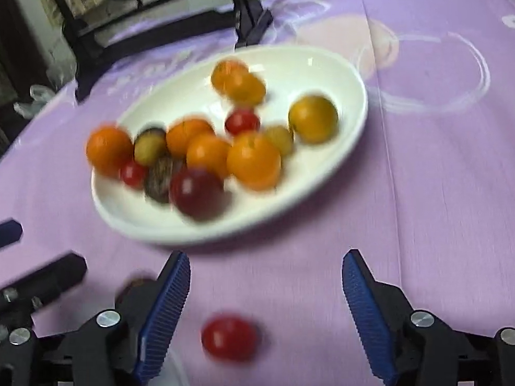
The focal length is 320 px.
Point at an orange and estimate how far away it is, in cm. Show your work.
Position in the image: (255, 161)
Edge pixels: (234, 140), (276, 183)
Size in the image = √((276 − 234)² + (183 − 140)²) = 60 px
Actual size ≈ 4.1 cm
Distance = focal length × actual size ÷ size in the image = 320 × 4.1 ÷ 60 = 21.9 cm
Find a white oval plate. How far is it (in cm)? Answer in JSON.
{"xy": [292, 72], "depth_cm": 32.2}
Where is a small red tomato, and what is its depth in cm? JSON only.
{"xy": [229, 338], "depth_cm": 14.8}
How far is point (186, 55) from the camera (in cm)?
46.8
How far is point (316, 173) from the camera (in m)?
0.191
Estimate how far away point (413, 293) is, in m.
0.156
